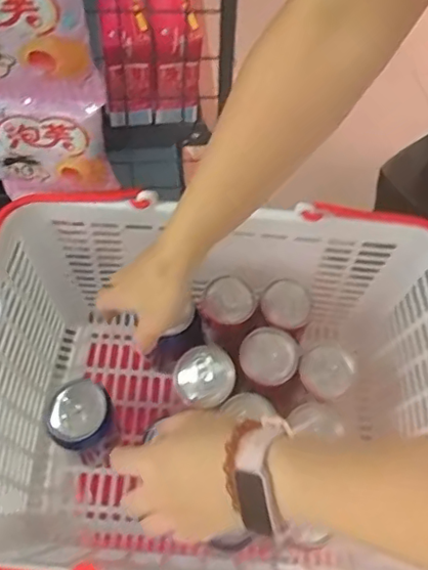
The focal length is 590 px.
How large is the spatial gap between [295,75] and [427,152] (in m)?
0.450

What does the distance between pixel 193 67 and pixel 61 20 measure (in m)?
0.154

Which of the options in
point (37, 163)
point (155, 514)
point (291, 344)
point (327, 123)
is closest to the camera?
point (327, 123)

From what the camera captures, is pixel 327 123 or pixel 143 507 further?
pixel 143 507

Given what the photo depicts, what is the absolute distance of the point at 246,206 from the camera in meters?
0.439

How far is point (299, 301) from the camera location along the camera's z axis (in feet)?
2.042

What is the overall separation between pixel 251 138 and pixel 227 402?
10.44 inches

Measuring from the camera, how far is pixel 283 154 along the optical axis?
395 mm

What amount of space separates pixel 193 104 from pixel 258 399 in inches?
10.84

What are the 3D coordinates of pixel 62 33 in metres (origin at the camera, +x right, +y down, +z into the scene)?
(-0.104, -0.172, 0.375)

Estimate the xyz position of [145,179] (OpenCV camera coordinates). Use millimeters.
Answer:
(-74, -116, 627)

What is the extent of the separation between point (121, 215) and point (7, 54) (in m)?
0.213

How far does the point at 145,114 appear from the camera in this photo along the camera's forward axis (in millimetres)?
553

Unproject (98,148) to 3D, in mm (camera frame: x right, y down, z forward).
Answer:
(-100, -119, 494)

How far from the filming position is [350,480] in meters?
0.362

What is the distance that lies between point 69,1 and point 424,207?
562 millimetres

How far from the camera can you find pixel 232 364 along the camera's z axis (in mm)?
572

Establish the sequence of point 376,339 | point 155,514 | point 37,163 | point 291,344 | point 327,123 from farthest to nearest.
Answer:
1. point 376,339
2. point 291,344
3. point 37,163
4. point 155,514
5. point 327,123

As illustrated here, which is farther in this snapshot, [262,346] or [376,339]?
[376,339]

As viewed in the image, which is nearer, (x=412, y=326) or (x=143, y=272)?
(x=143, y=272)

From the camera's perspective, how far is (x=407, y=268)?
0.605 metres

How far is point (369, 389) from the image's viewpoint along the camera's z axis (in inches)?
28.03

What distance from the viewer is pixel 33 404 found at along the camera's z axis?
2.179 feet
